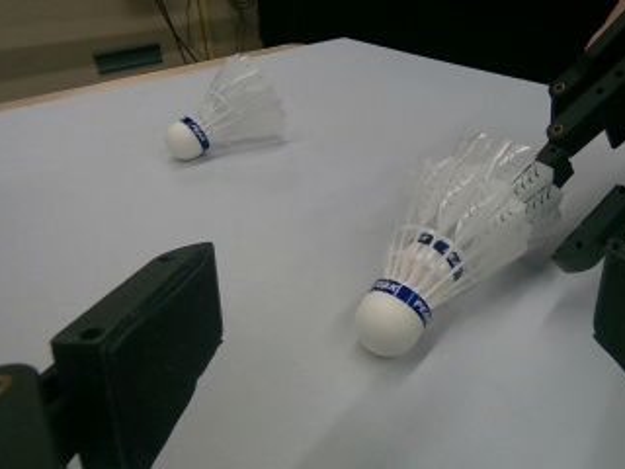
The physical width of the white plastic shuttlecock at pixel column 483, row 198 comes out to 46 mm.
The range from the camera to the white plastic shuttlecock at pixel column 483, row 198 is 170 mm.
